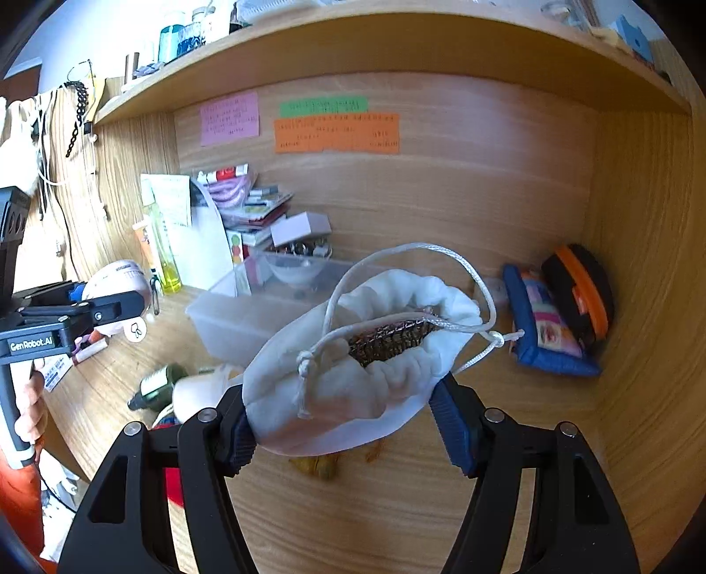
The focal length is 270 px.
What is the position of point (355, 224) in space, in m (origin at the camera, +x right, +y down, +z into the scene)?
(0.011, -0.115, 0.443)

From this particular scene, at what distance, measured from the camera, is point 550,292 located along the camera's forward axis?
299mm

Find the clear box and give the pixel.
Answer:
(247, 318)

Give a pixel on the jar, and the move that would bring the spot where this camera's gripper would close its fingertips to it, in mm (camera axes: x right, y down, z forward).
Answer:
(117, 276), offset (-165, -49, 13)

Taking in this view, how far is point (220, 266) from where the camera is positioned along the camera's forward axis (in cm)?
40.9

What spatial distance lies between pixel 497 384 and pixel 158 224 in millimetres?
561

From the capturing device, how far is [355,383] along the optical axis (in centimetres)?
8.0

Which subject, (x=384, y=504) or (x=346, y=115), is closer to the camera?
(x=384, y=504)

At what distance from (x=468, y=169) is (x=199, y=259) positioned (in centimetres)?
45.4

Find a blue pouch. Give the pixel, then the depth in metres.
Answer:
(547, 327), 0.255 metres

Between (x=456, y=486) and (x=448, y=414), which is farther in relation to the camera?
(x=456, y=486)

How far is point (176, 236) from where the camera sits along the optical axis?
415mm

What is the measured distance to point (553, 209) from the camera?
0.32 m

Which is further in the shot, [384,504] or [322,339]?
[384,504]

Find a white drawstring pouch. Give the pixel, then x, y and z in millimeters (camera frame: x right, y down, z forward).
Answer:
(353, 380), at (2, 26, 80)

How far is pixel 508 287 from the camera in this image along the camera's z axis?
35.6cm

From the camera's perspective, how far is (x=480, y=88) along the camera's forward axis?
0.27 metres

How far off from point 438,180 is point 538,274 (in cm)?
20.9

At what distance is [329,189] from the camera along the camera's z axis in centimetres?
42.3

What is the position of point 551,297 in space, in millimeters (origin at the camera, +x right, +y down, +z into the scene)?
(269, 5, 290)

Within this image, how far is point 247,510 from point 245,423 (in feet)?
0.56
